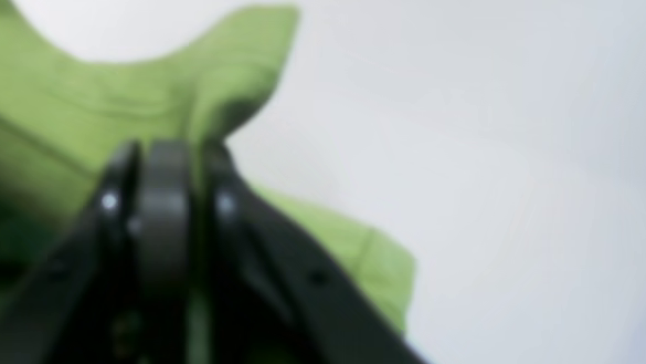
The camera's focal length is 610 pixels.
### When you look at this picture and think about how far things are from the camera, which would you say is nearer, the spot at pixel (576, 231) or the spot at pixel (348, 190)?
the spot at pixel (348, 190)

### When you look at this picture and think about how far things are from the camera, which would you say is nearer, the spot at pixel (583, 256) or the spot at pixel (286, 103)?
the spot at pixel (286, 103)

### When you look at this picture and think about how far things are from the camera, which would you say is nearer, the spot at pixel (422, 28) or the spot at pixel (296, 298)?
the spot at pixel (296, 298)

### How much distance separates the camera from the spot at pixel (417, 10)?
~28.8cm

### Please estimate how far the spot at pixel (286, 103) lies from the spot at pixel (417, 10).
~7.6cm

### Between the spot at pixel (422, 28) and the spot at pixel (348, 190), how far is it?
~8.2cm

